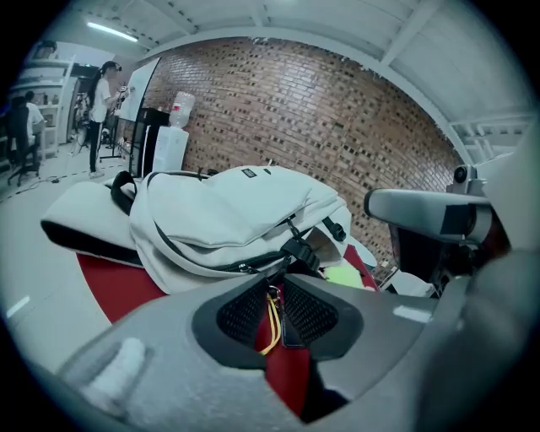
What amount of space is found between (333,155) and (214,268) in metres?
1.42

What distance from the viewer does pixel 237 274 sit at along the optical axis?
0.460 feet

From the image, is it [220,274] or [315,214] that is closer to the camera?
[220,274]

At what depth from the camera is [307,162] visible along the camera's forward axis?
1260 mm

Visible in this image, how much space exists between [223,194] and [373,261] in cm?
137.3

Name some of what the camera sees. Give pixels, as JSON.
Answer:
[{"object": "yellow cord", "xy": [274, 325]}]

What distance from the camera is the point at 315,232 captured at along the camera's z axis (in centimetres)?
21.4

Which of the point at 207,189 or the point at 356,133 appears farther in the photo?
the point at 356,133

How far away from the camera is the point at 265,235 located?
0.18 metres

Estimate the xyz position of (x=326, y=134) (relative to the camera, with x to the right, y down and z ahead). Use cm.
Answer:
(55.9, -79.3, 112.5)

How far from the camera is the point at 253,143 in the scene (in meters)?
1.31

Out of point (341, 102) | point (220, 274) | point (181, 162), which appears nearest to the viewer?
point (220, 274)

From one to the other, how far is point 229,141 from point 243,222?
5.006 ft

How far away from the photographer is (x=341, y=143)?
1.12 m

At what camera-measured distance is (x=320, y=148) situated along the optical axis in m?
1.19

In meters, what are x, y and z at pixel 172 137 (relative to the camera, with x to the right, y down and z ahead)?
(-1.165, -0.870, 1.139)

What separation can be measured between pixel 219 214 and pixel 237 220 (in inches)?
1.11

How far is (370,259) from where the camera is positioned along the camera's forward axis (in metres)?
1.00
